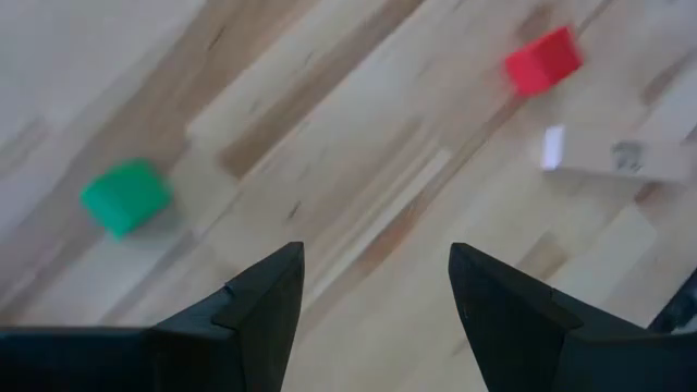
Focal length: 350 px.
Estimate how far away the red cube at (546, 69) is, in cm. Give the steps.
Actual span ≈ 3.2 cm
Edges: (532, 41), (555, 86)
Span in the image = √((555 - 532)² + (86 - 41)²) = 51 px
Distance from the camera = focal length × actual span / span in the image = 350 × 3.2 / 51 = 22.0 cm
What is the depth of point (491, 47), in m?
0.24
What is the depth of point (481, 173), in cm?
25.1
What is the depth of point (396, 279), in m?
0.24
